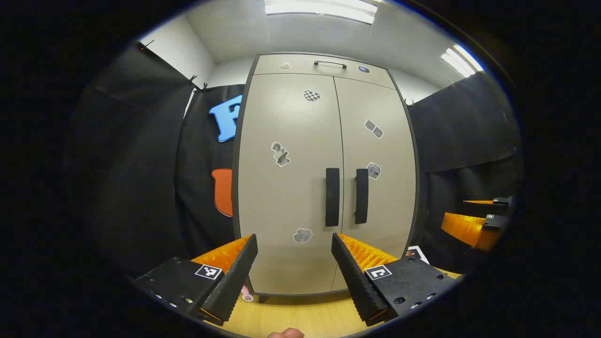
1. When you look at this picture and think about how far things are from the camera, which would you say is nearer, the spot at (184, 177) or the beige double-door shoe cabinet @ (324, 188)?
The beige double-door shoe cabinet @ (324, 188).
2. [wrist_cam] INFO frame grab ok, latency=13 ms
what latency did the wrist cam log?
The log shows a latency of 13 ms.
3. How far back from the lens is the spot at (173, 186)?
23.0 inches.
4. I want to know how far the spot at (359, 86) is from the camera.
14.1 inches.
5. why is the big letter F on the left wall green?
It's blue, not green.
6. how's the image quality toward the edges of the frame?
The fisheye lens bends straight lines there, and the outer corners go fully black.
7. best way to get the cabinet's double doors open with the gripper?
Grip one vertical handle and pull gently outward.
8. What's the distance from my viewpoint to the thin handle @ (330, 63)?
14.3 inches.
